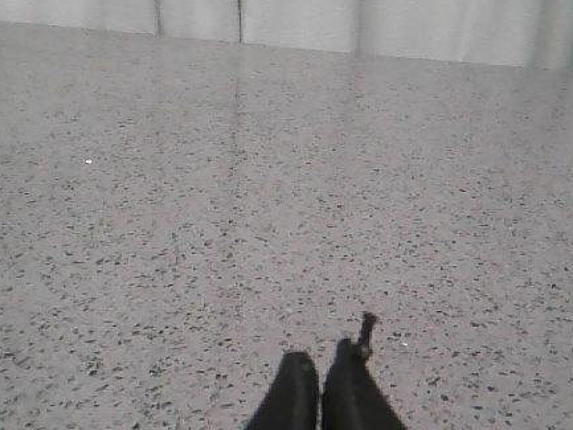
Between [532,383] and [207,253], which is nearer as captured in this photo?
[532,383]

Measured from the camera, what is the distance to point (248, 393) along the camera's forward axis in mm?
207

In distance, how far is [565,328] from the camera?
0.803 feet

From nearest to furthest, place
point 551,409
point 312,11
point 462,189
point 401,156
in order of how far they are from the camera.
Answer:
point 551,409 → point 462,189 → point 401,156 → point 312,11

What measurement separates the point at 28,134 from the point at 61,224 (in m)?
0.112

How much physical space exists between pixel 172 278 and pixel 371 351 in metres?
0.093

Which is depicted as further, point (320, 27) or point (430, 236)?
point (320, 27)

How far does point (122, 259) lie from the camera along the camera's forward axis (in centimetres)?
27.1

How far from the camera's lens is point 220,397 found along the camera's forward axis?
206 mm

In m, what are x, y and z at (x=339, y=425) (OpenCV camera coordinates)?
(0.007, 0.029, 0.089)

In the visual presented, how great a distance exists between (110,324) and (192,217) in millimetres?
82

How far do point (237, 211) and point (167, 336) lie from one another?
0.316ft

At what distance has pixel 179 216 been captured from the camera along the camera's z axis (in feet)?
1.002

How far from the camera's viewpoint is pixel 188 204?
1.038 ft

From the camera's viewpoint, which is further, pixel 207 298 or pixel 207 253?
pixel 207 253

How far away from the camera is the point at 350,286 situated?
0.858ft

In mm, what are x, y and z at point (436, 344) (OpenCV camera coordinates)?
(54, 47, 232)

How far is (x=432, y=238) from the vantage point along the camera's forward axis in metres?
0.299

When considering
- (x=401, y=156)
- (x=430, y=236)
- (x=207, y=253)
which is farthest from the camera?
(x=401, y=156)

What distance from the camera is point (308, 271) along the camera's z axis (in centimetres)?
27.0

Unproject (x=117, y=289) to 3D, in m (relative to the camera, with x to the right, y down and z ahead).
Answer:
(-0.064, 0.028, 0.254)

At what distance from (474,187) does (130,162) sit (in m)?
0.187

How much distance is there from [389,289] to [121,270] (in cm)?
10.8
